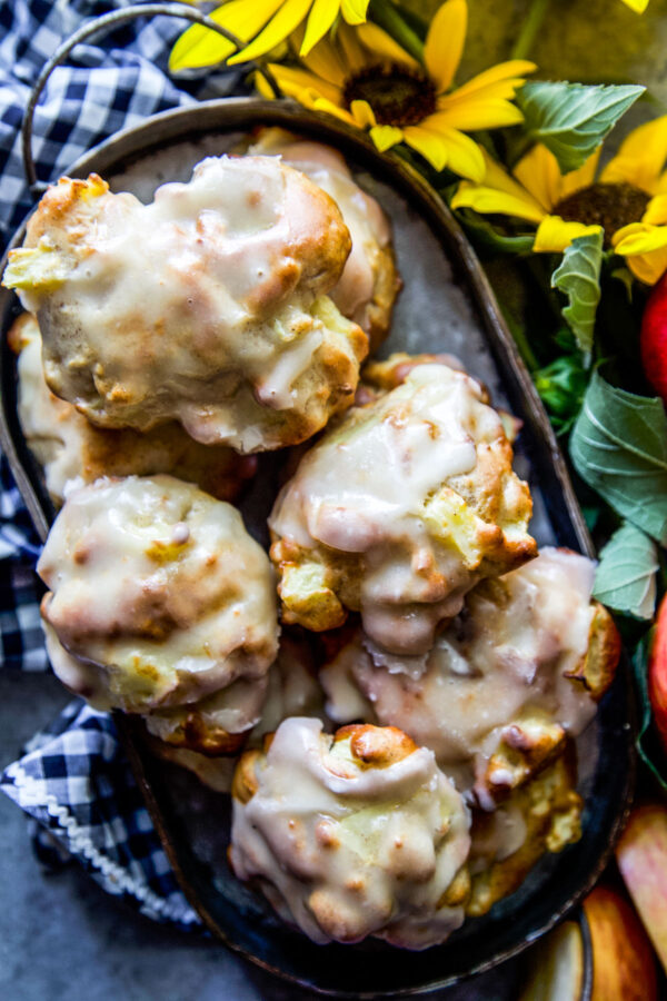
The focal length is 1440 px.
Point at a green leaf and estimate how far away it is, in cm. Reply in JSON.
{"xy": [573, 117], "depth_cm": 48.2}
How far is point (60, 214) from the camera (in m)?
0.417
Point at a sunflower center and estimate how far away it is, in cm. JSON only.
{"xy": [604, 207], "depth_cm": 50.8}
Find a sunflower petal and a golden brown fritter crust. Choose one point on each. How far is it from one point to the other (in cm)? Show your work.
Sunflower petal: pixel (477, 114), depth ≈ 48.9 cm
Golden brown fritter crust: pixel (400, 509), depth ≈ 42.7 cm
Offset across the image ≈ 13.7 cm
Depth offset = 48.9 - 42.7 = 6.2 cm
Total distance = √(offset across the image² + depth offset²) = √(13.7² + 6.2²) = 15.0 cm
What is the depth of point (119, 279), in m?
0.414
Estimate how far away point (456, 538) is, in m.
0.424
